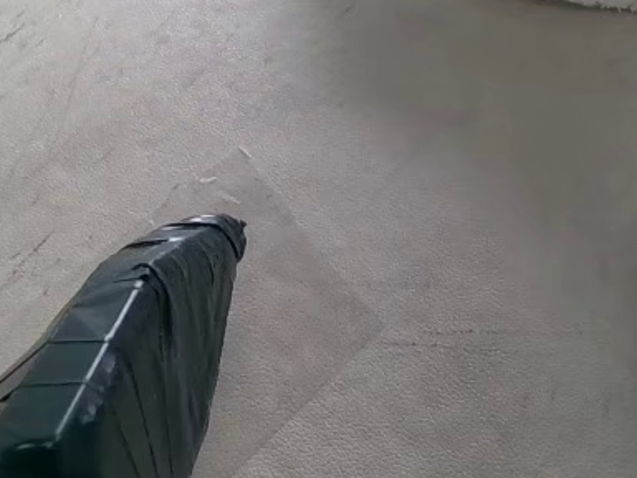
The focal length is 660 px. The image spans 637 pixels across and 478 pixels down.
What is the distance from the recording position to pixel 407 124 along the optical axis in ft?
0.38

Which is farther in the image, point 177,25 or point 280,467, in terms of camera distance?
point 177,25

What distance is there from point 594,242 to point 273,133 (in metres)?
0.06

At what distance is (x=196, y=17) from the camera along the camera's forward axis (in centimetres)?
13.8

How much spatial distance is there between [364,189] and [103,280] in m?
0.05

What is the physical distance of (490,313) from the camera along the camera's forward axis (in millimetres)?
98

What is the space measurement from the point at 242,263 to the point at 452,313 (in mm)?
34

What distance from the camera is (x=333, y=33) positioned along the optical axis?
0.427 feet

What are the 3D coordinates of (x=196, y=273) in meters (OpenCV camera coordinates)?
(-0.015, 0.004, 0.083)

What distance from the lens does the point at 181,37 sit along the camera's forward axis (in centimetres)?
13.6

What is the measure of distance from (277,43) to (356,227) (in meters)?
0.05

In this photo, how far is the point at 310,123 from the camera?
120mm

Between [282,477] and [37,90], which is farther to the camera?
[37,90]

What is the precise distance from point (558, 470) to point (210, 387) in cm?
4.8

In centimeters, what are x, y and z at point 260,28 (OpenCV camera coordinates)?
(-1.2, -4.4, 13.4)

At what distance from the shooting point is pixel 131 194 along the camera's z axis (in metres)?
0.12

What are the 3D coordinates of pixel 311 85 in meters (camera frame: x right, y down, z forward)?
(-0.001, -0.030, 0.124)

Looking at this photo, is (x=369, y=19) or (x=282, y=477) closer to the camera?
(x=282, y=477)

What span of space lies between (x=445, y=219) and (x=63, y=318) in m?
0.06

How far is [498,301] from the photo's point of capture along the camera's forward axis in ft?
0.33

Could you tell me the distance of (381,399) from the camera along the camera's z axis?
0.312ft
